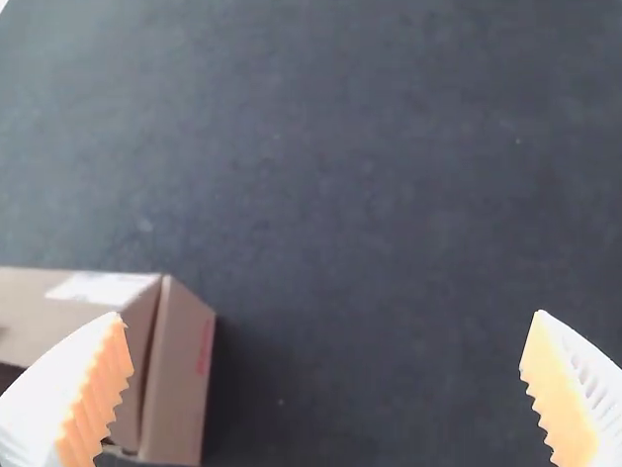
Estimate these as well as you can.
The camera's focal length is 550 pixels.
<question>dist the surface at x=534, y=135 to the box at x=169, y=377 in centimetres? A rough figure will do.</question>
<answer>36 cm</answer>
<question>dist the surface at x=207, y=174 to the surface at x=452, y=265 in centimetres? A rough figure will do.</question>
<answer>23 cm</answer>
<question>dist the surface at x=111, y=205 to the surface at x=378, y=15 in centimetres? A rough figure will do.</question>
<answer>34 cm</answer>
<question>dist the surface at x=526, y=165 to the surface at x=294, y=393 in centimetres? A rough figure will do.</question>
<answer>27 cm</answer>
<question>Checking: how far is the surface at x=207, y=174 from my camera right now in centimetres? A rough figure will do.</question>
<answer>49 cm</answer>
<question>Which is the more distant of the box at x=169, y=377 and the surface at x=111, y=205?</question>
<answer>The surface at x=111, y=205</answer>
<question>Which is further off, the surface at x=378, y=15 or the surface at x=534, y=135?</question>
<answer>The surface at x=378, y=15</answer>
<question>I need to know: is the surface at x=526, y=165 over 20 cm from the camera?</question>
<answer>Yes</answer>
